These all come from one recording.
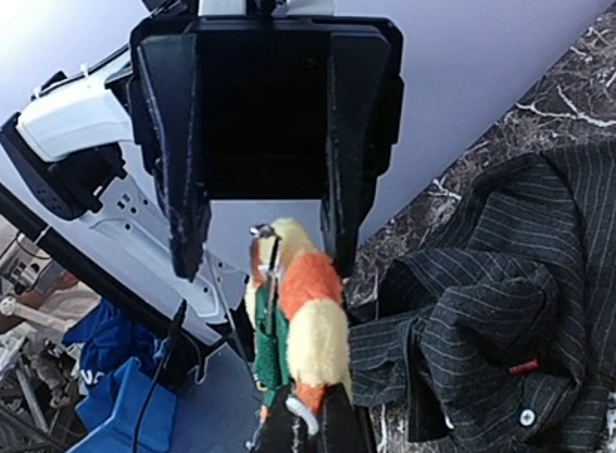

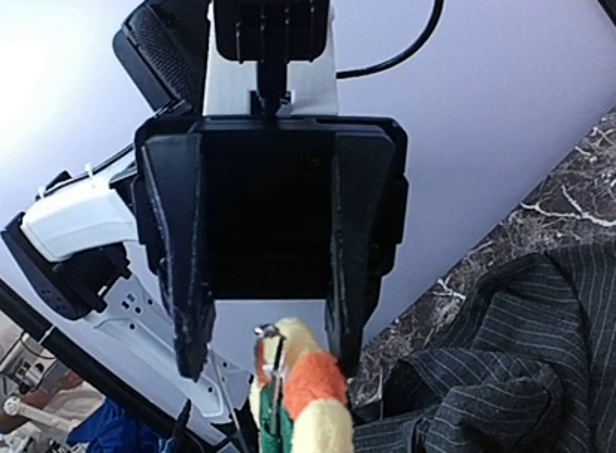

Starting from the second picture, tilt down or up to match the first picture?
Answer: down
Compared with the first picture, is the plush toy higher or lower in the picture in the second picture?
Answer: lower
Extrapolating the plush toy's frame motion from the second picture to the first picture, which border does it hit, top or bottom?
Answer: top
